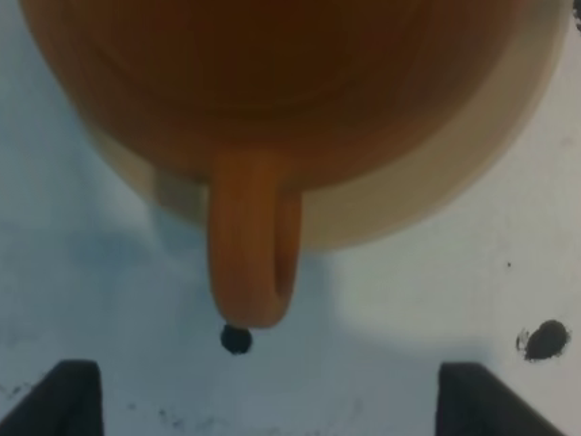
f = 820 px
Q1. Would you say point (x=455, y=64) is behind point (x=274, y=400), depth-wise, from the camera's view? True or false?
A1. false

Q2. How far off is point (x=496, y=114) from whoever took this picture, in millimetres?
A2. approx. 180 mm

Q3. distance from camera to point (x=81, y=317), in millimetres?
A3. approx. 202 mm

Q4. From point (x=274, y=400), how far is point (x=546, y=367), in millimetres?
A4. approx. 62 mm

